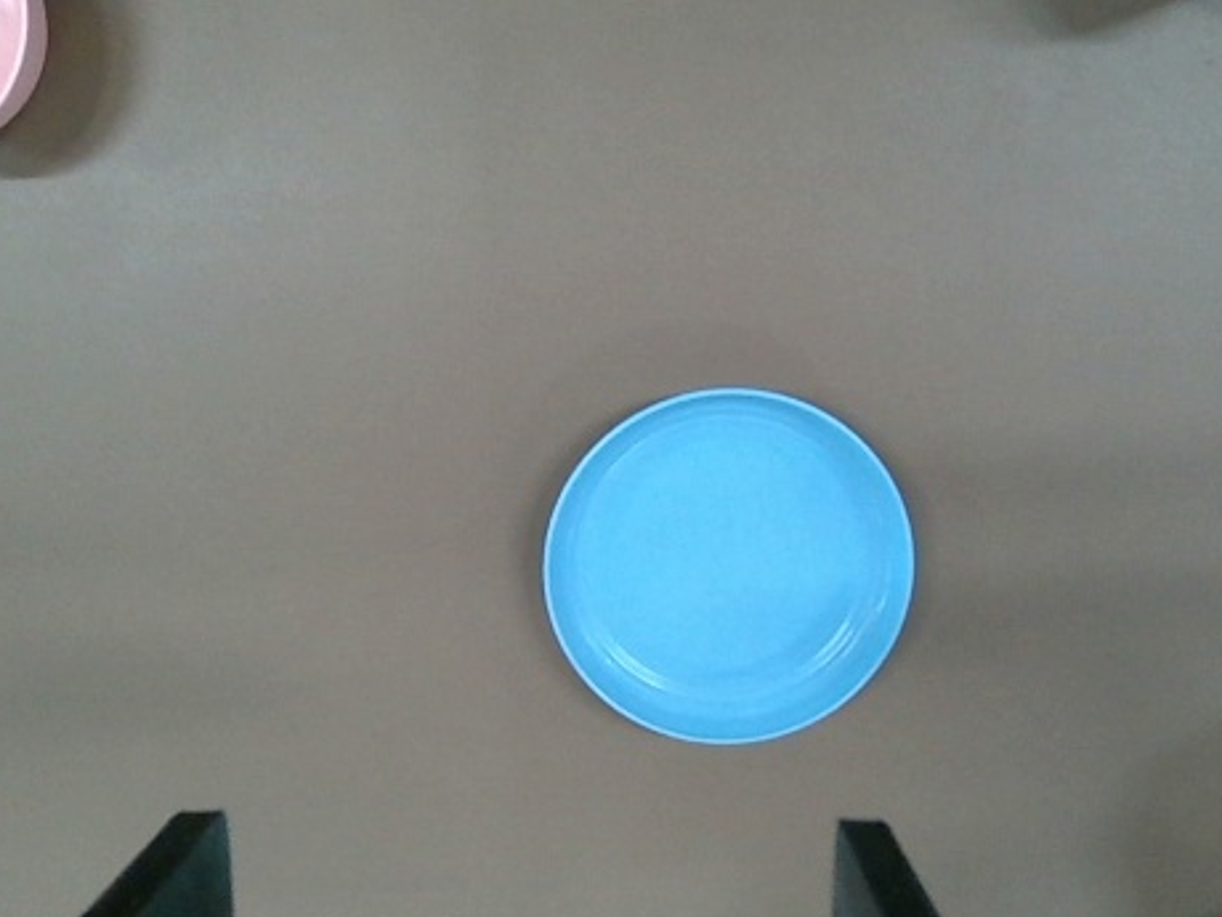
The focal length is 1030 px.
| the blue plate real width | 0.198 meters |
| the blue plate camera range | 0.567 meters |
